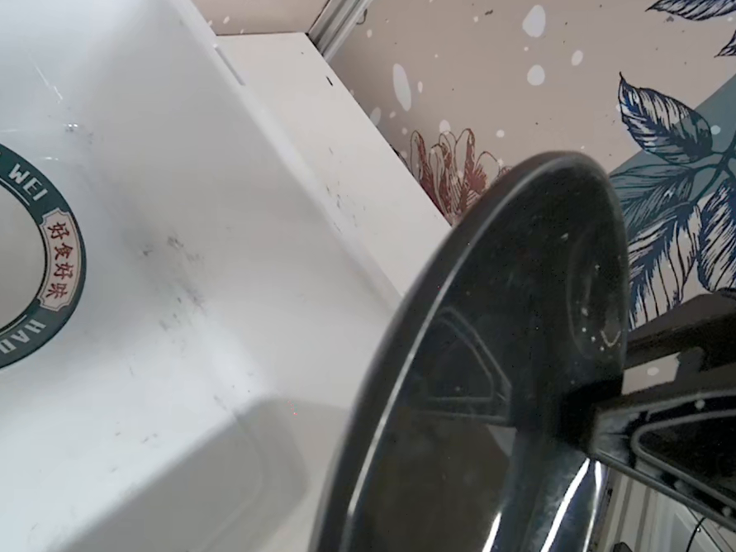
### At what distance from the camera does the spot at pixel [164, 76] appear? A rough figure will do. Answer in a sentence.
I'd say 0.42m.

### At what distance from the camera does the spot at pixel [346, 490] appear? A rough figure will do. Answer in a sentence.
I'd say 0.08m.

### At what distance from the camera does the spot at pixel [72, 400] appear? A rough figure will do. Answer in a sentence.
I'd say 0.35m.

